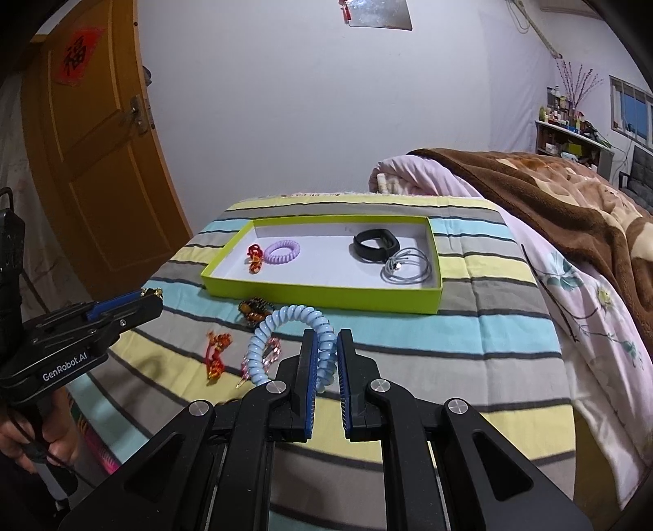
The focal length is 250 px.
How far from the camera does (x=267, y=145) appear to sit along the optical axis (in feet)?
3.934

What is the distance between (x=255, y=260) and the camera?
1.113 ft

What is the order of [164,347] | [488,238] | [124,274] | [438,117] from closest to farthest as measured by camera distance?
[164,347] < [488,238] < [124,274] < [438,117]

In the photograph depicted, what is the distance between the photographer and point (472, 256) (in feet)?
0.941

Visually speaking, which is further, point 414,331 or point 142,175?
point 142,175

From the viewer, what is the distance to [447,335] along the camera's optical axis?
21.1cm

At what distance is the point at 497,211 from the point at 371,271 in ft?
0.971

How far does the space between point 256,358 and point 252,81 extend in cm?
136.8

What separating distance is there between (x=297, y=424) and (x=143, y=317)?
151 millimetres

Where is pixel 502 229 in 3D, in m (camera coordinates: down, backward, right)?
(-0.073, -0.330, 0.290)

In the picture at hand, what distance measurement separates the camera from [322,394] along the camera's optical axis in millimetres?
189

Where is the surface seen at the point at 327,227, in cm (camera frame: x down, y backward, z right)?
(-7.0, -37.3, 0.5)

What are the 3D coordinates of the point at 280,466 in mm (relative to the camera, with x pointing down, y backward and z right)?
(139, -142, -31)

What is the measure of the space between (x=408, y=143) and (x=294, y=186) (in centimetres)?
74.1

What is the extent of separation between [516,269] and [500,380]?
0.166m

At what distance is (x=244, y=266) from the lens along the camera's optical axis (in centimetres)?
34.8

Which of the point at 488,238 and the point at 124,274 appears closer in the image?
the point at 488,238

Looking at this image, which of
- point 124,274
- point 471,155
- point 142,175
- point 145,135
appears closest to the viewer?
point 471,155

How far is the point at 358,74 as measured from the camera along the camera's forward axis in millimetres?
1032

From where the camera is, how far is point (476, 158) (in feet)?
1.958

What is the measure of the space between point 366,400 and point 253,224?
14.80 inches

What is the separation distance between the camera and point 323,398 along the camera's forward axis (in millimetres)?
186
